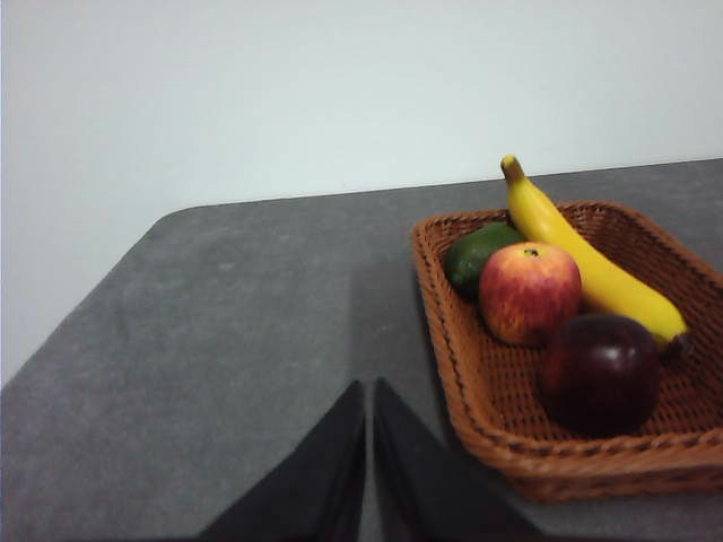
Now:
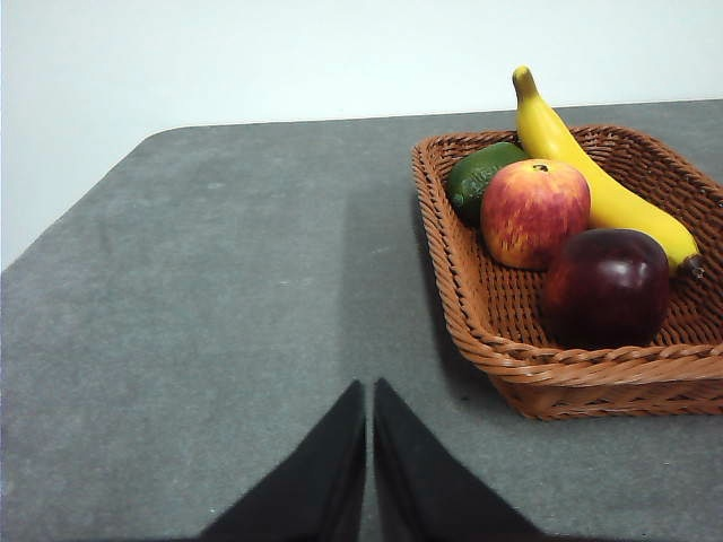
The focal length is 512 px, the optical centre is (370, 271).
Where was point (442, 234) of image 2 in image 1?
[441, 320]
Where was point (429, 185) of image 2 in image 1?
[428, 269]
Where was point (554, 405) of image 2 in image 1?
[557, 490]
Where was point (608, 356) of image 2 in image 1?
[602, 447]
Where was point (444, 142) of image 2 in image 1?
[441, 223]
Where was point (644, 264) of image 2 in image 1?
[633, 350]
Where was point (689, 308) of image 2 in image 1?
[684, 382]
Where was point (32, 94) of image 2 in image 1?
[51, 181]
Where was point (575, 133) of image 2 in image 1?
[564, 210]
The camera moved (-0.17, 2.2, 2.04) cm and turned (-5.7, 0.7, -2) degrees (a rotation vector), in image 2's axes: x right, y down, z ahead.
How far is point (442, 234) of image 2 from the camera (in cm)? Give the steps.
In image 1: (441, 320)
Lens distortion: small
Without the rotation = (441, 320) rotated by (5.7, -0.7, 2) degrees = (433, 271)
Disparity in y = 271 - 234 = 37 px
Pixels from centre = 271 - 271 = 0 px
Depth = (focal length * move down - pixels from centre * move ahead) / disparity = (512 * 2.2 - 0 * 2.04) / 37 = (1126.4 - 0) / 37 = 1126.4 / 37 = 30.4 cm
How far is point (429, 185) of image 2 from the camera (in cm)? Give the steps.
In image 1: (428, 269)
Lens distortion: small
Without the rotation = (428, 269) rotated by (5.7, -0.7, 2) degrees = (423, 220)
Disparity in y = 220 - 185 = 35 px
Pixels from centre = 220 - 271 = -51 px
Depth = (focal length * move down - pixels from centre * move ahead) / disparity = (512 * 2.2 - (-51) * 2.04) / 35 = (1126.4 - (-104.04)) / 35 = 1230.44 / 35 = 35.2 cm
